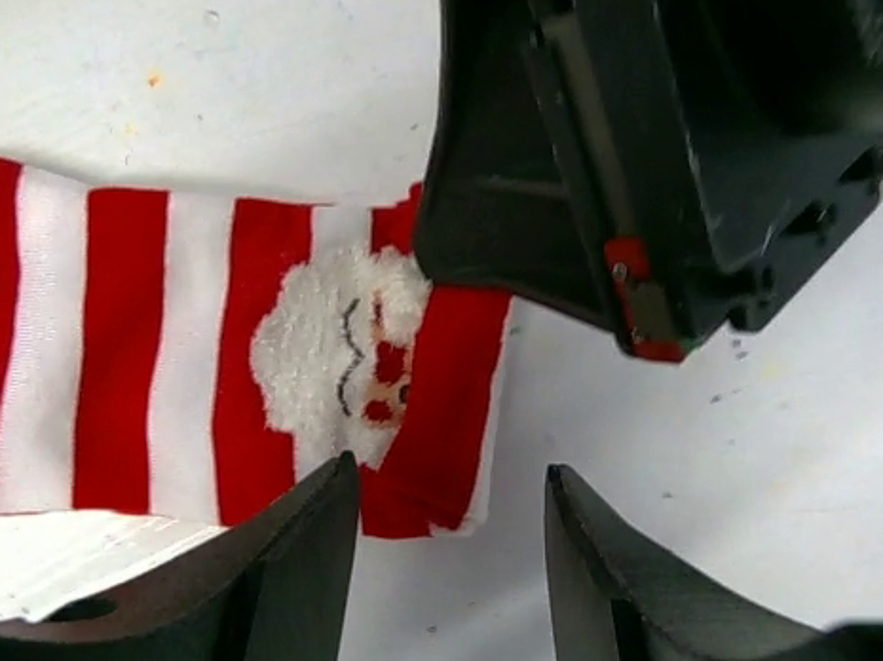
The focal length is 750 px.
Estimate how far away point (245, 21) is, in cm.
18.7
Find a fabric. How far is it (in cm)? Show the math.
Location: (143, 352)
Edges: (177, 516), (193, 194)
Apparent size = √((193 − 177)² + (516 − 194)²) = 322 px
Physical size ≈ 7.9 cm
Distance from the camera = focal length × physical size / apparent size = 750 × 7.9 / 322 = 18.4 cm
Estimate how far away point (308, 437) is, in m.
0.184
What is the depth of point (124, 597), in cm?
8.0
